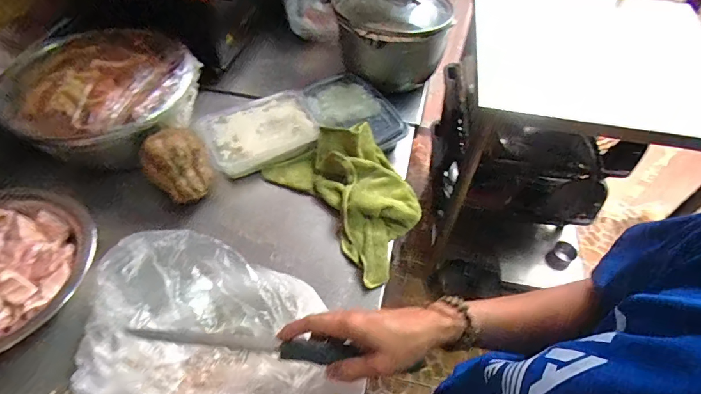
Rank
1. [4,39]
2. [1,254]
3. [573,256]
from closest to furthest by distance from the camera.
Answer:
[1,254], [4,39], [573,256]

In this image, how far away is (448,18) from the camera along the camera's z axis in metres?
0.729

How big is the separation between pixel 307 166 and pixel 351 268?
201 mm

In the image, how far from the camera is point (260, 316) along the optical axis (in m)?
0.510

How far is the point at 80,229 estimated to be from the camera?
555 millimetres

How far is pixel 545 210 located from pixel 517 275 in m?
0.253

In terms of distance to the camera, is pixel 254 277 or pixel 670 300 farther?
pixel 254 277

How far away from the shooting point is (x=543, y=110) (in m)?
1.830

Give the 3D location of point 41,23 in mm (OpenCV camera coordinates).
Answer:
(-532, -299, 697)

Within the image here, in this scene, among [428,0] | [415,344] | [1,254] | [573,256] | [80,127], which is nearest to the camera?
[415,344]

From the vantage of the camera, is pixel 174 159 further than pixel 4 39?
No

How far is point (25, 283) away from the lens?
0.488 meters

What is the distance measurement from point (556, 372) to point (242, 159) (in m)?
0.542

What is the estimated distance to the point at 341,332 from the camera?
37.2 centimetres

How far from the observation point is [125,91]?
2.023ft

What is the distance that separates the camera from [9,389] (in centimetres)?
49.5

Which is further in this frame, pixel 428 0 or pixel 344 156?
pixel 428 0

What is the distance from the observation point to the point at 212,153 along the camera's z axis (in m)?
0.657

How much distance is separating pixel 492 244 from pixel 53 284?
4.562 ft

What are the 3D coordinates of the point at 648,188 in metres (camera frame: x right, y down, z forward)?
(1.217, -0.035, 1.649)

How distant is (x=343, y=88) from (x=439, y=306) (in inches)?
19.89

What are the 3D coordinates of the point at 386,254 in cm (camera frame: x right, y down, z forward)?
(5.3, 8.3, 58.9)

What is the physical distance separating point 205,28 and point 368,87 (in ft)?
1.057
